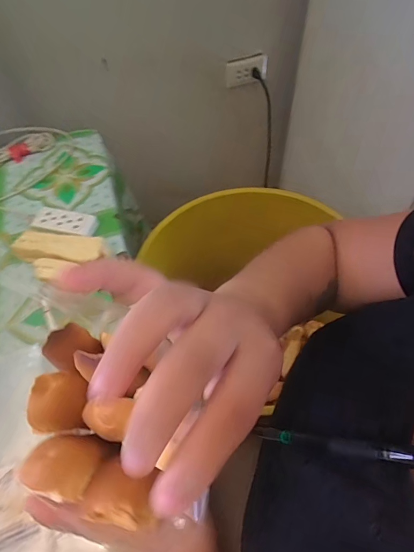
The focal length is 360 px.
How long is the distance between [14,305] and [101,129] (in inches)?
34.81

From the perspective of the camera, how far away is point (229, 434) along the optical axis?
0.125 meters

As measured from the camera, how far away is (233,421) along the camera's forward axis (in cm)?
12.8

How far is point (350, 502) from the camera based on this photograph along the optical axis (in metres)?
0.192

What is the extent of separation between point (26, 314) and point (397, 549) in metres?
0.508

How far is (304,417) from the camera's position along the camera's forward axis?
251mm

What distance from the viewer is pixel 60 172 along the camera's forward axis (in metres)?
0.675

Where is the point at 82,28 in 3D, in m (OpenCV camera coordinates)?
(-0.327, -0.650, 0.934)

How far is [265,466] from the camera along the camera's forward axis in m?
0.263

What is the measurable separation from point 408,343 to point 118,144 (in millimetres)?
1234

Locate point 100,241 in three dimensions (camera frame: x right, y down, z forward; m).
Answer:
(-0.158, -0.050, 0.527)

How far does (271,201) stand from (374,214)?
9.47 inches

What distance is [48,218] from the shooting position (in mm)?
591

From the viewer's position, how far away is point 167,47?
892mm

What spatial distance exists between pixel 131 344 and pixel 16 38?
3.528 feet

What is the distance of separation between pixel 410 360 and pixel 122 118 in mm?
1174

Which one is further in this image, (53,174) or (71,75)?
(71,75)

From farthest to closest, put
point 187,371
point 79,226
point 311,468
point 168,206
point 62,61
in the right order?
point 168,206 > point 62,61 > point 79,226 > point 311,468 > point 187,371

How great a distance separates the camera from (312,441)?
231mm

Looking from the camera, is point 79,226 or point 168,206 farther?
point 168,206

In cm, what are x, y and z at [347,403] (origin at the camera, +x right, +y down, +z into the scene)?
(8.9, 8.1, 22.6)

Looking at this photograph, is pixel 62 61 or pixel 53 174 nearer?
pixel 53 174

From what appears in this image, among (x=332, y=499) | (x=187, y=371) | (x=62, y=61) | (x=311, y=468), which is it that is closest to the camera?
(x=187, y=371)
